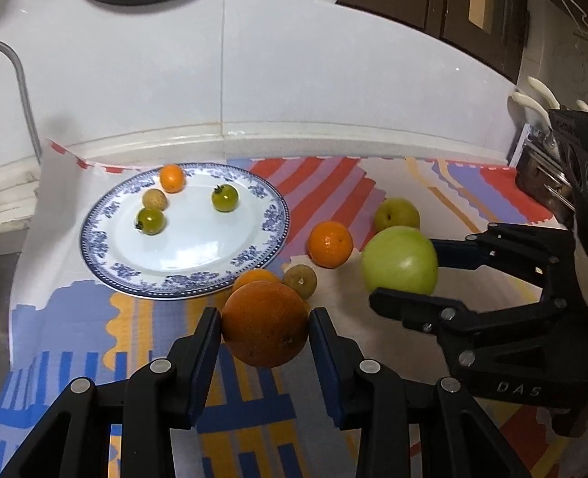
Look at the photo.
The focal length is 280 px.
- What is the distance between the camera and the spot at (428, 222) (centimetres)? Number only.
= 33.4
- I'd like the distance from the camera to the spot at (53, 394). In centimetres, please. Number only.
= 11.4
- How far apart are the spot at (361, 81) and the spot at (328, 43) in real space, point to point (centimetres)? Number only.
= 7.9
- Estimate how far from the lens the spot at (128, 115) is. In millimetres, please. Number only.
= 291
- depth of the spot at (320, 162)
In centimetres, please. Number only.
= 40.0
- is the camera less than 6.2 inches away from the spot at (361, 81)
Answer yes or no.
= no
